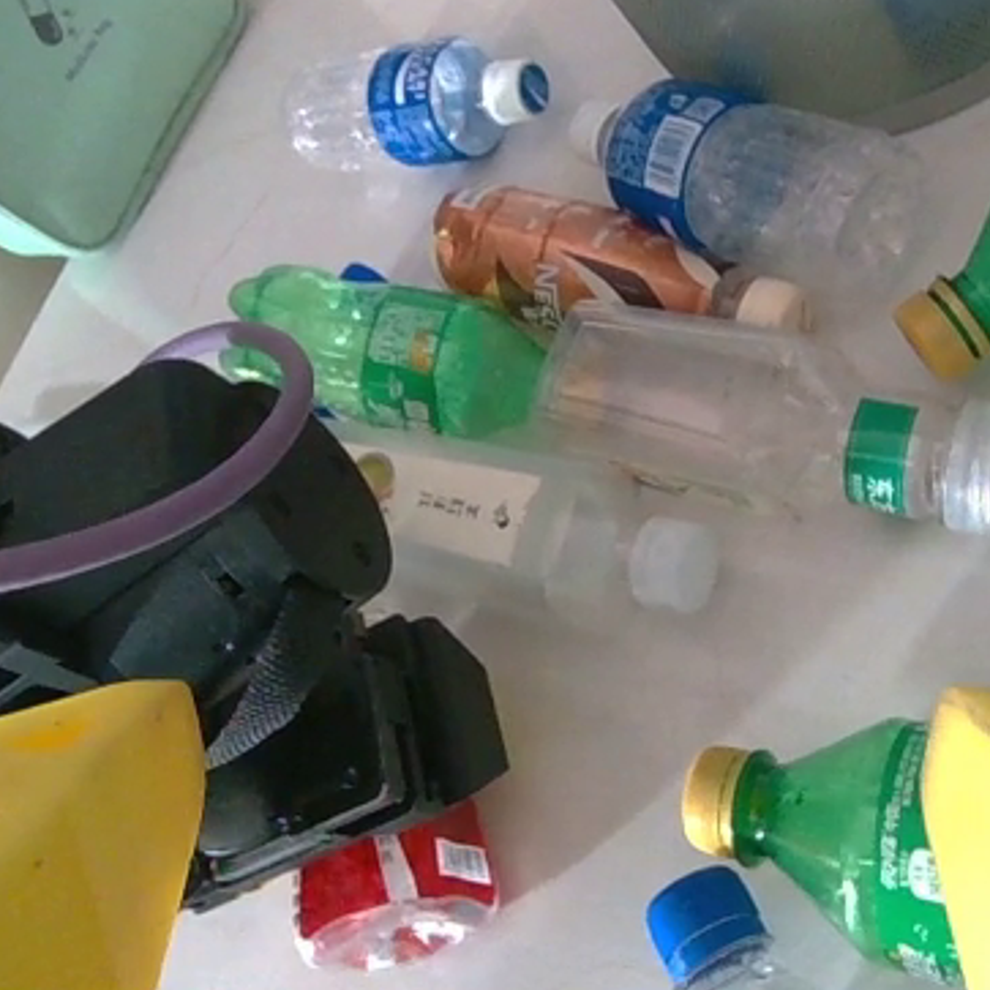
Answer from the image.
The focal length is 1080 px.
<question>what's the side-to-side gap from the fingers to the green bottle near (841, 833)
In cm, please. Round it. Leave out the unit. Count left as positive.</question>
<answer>-7</answer>
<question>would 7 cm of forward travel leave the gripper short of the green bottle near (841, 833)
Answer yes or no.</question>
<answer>yes</answer>
